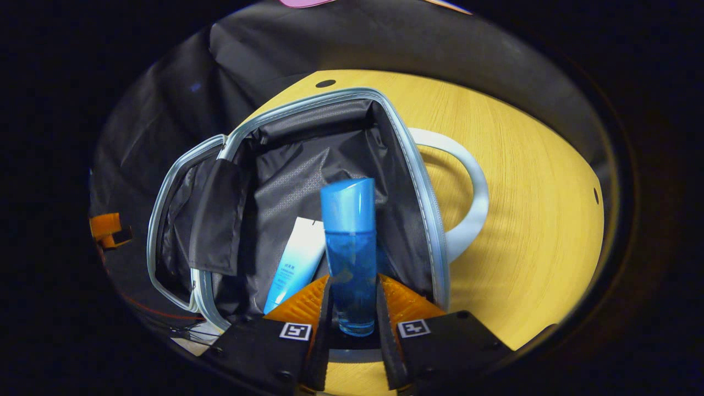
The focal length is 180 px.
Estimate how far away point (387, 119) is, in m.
0.174
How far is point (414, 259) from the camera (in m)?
0.124
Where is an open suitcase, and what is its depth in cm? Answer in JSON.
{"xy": [418, 165], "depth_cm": 12.9}
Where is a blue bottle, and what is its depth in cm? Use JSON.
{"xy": [349, 247], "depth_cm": 10.5}
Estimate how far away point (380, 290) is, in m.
0.106
